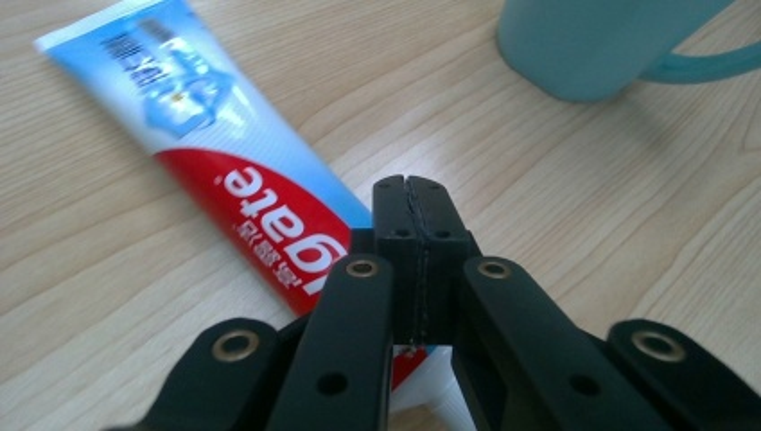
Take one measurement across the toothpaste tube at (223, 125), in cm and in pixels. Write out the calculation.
Real size: about 4.2 cm
Opposite edges: (172, 176), (259, 91)
Size in the image = sqrt((259 - 172)^2 + (176 - 91)^2) = 122 px
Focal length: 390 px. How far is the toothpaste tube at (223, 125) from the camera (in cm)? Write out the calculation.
Depth = focal length * real size / size in the image = 390 * 4.2 / 122 = 13.4 cm
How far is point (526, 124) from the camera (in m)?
0.178
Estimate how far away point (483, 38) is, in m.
0.197
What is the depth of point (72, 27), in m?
0.152
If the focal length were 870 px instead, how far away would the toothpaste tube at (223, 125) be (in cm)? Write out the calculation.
Depth = focal length * real size / size in the image = 870 * 4.2 / 122 = 30.0 cm
